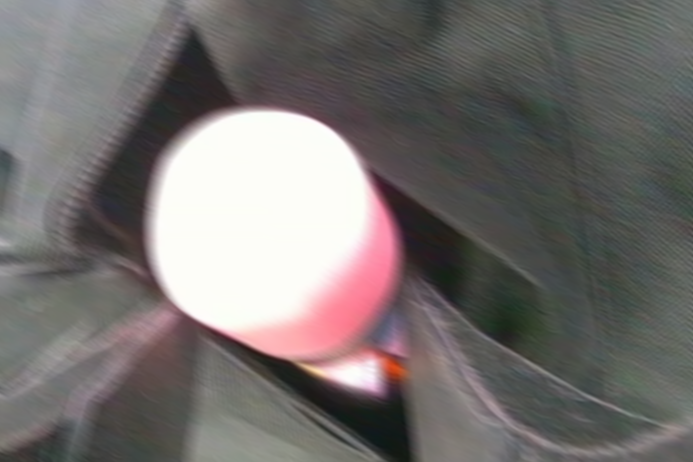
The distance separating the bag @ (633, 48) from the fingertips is 8 cm.
